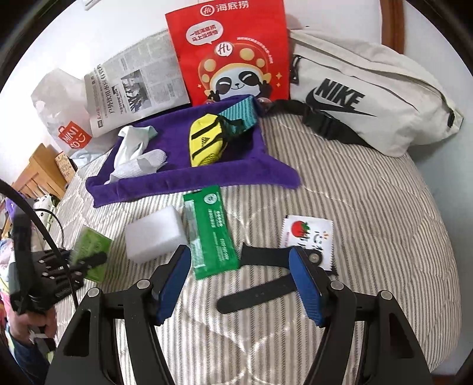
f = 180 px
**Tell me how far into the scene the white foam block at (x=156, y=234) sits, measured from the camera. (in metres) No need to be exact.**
0.20

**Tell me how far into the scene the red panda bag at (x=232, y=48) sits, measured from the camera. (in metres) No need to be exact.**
0.27

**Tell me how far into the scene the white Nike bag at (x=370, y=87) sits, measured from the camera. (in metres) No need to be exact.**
0.20

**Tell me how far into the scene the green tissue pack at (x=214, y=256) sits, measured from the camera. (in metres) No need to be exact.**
0.21

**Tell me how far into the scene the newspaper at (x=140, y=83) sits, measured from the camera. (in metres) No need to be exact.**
0.31

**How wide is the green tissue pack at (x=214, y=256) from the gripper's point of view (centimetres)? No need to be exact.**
5

